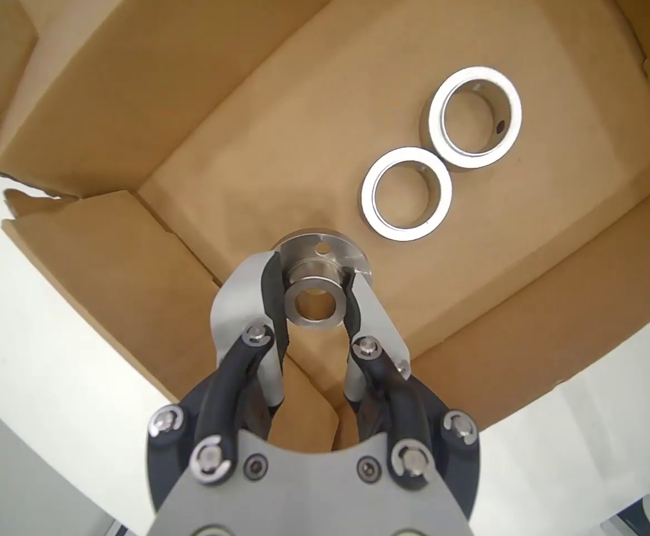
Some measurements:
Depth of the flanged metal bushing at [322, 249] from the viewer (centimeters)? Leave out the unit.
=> 12.7
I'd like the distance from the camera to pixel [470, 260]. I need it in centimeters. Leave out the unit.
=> 16.9
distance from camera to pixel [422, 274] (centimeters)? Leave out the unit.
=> 17.0
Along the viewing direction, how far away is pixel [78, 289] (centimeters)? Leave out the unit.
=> 10.8
